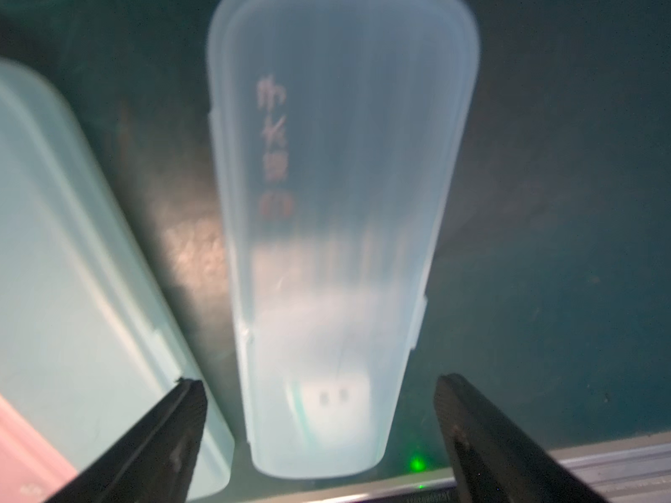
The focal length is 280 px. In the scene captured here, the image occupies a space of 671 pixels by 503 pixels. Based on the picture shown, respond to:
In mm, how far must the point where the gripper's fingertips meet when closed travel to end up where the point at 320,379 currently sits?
57

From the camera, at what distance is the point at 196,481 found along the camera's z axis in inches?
6.26

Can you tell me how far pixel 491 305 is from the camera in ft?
0.472

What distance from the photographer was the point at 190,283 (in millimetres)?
115

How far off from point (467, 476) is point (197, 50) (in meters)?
0.141

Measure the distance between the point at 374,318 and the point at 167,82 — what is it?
0.388 ft

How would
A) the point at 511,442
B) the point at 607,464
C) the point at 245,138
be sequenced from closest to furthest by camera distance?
the point at 511,442 → the point at 245,138 → the point at 607,464

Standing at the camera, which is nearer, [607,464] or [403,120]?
[403,120]

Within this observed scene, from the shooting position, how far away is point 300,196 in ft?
0.345

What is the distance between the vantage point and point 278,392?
15.2cm

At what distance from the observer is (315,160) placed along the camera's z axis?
10.0cm

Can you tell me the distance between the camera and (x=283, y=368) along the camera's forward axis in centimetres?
14.4

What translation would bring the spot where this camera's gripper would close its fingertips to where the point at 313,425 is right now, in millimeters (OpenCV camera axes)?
(-11, 46, 72)

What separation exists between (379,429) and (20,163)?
205 mm

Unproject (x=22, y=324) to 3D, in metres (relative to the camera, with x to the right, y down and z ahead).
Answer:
(-0.134, 0.029, 0.111)

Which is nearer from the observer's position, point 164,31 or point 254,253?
point 164,31

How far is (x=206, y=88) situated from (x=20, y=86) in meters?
0.055

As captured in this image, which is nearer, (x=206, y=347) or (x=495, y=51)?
(x=495, y=51)

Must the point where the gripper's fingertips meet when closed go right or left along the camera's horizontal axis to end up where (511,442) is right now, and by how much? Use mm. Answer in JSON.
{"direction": "right", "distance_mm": 42}

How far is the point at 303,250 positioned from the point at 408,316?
0.202ft

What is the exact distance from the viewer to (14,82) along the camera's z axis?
0.248 ft

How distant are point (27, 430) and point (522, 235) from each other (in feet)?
0.830

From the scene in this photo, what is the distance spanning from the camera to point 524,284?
0.462 feet

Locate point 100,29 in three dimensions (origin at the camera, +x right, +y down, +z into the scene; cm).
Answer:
(-6.7, -5.9, 7.4)

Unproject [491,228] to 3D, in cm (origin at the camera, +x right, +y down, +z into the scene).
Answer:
(6.5, -0.9, 12.4)

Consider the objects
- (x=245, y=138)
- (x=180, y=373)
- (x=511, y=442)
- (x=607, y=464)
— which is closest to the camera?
(x=511, y=442)

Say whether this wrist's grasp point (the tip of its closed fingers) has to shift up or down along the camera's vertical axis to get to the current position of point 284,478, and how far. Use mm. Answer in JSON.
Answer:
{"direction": "down", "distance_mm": 97}
